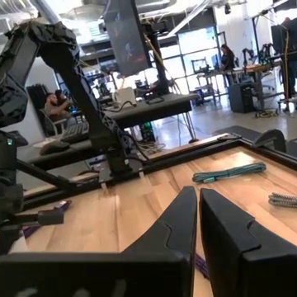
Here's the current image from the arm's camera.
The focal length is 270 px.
Quick one: depth of the spot at pixel (166, 47), in cm? Digits only.
519.2
So how far is the spot at pixel (49, 163) from the spot at pixel (122, 41), in cm? Digits only.
66.2
How much distance separates the camera from the spot at pixel (189, 210), in cm? Digits only.
8.0
Between the spot at pixel (130, 97) and the spot at pixel (116, 182), which is at greater depth?
spot at pixel (130, 97)
From the spot at pixel (166, 47), how far is the spot at pixel (130, 97), in cm? Digits only.
431.4
Of the spot at pixel (100, 242) and the spot at pixel (49, 163), is the latter farther from the camera? Write 1 for yes and 0 for no.
1
Depth reading at the spot at pixel (122, 41), in cm? Digits only.
128.2
